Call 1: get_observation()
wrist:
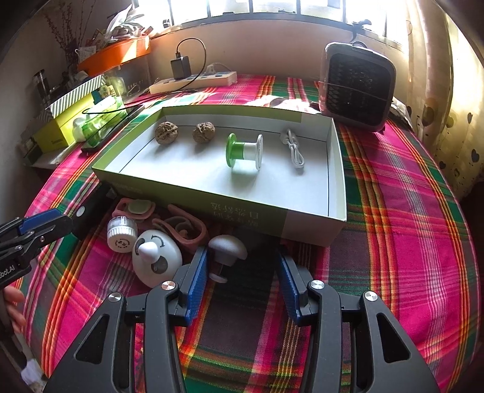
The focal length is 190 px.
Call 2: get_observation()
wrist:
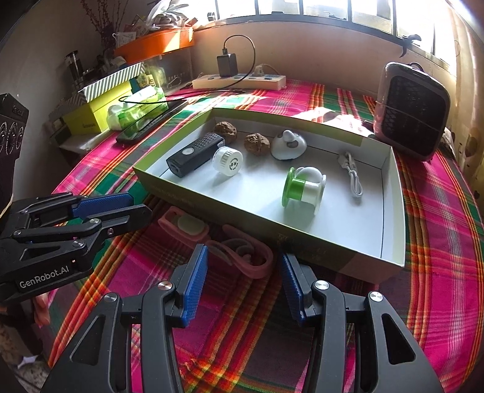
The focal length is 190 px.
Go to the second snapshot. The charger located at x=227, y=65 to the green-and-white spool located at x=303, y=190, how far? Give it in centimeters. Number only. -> 44.0
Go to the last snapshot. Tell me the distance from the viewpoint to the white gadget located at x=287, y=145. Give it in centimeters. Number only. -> 19.5
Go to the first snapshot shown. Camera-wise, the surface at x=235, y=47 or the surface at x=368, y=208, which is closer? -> surface at x=368, y=208
